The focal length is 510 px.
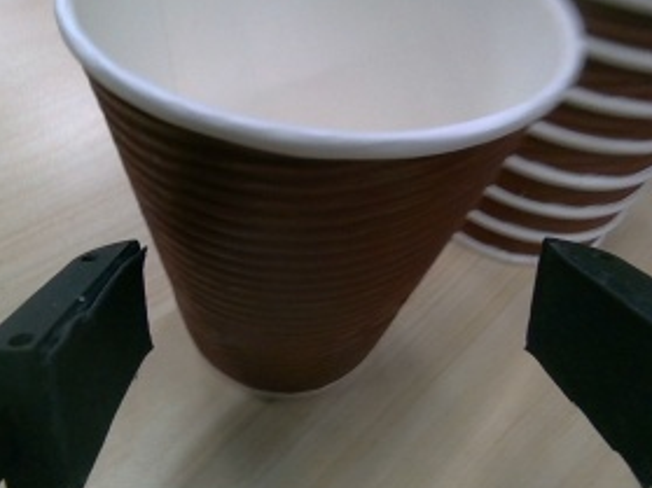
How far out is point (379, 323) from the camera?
5.13 inches

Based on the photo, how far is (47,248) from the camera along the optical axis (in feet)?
0.578

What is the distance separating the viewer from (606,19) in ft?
0.441

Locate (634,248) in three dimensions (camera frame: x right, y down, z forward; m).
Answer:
(0.126, 0.002, 0.216)

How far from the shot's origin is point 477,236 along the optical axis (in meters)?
0.200

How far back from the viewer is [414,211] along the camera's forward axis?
0.084 meters

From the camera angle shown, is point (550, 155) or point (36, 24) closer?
point (550, 155)

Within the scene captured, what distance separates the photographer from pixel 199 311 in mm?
123

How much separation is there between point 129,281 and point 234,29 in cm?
7.1

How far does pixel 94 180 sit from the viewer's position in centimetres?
20.1

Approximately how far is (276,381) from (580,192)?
0.117m

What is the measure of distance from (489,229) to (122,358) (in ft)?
0.485

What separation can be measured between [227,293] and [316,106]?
6.0cm

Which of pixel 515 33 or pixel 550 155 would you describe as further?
pixel 550 155

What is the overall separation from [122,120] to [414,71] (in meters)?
0.077

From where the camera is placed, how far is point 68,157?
20.7 cm

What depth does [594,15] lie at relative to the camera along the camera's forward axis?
0.443 ft

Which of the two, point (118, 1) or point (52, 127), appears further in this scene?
point (52, 127)

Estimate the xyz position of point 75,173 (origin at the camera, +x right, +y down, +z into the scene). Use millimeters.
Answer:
(-103, -29, 202)

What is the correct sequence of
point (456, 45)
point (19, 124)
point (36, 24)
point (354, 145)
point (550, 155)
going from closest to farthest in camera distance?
point (354, 145) → point (456, 45) → point (550, 155) → point (19, 124) → point (36, 24)

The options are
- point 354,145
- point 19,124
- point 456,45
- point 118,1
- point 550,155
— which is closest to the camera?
point 354,145

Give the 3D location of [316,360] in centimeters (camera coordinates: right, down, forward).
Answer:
(-0.3, 3.0, 13.2)

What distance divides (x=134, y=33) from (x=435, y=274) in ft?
0.435
